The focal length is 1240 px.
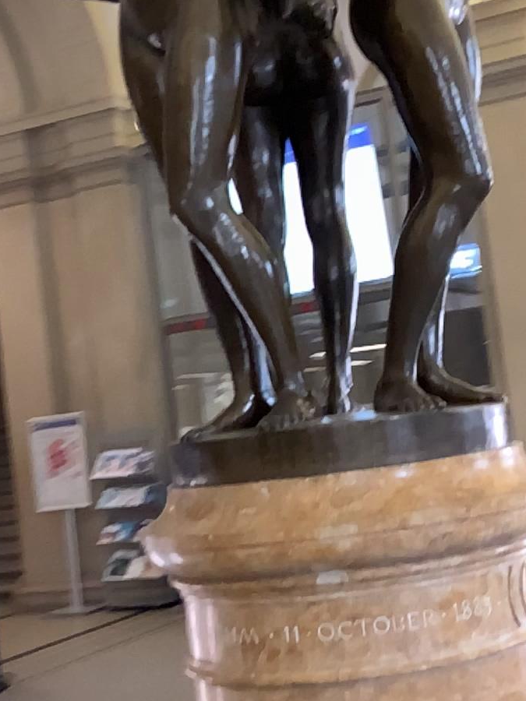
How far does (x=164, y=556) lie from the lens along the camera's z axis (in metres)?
1.51

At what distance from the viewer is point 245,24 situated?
1550 mm

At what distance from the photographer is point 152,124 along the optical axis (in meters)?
1.49

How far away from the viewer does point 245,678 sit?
1.43 metres

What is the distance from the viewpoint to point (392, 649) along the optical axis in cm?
138

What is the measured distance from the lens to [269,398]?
1.49 meters

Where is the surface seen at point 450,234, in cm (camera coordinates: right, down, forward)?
(22, -14, 147)

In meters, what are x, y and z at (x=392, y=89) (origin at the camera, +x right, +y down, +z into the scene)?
(0.16, -0.32, 1.49)

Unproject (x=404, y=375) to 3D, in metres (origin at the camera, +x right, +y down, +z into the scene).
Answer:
(0.17, 0.03, 1.51)

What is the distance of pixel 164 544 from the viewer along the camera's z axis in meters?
1.50

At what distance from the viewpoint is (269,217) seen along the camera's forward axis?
1639 millimetres

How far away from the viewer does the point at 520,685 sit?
4.72 ft

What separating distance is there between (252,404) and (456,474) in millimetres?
263
